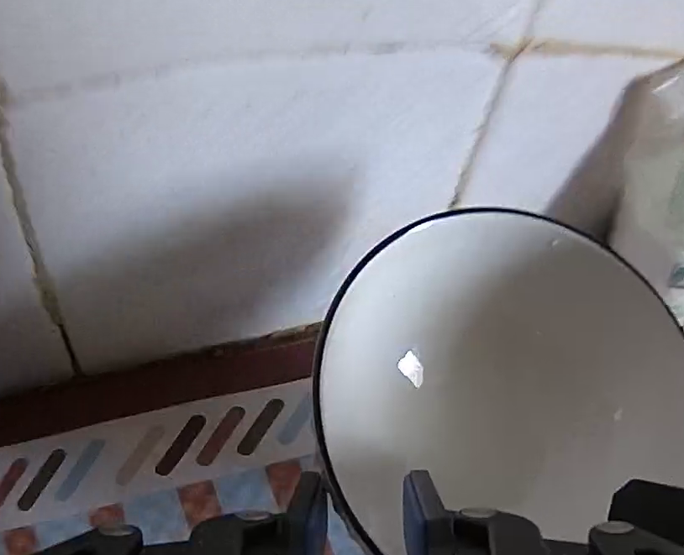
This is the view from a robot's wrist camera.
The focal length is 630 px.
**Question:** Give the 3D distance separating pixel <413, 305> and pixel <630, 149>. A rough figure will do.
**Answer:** 0.15 meters

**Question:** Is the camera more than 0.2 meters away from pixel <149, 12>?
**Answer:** no

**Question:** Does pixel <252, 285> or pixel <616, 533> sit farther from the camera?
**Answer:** pixel <252, 285>

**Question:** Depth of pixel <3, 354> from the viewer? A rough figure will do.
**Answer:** 0.21 meters

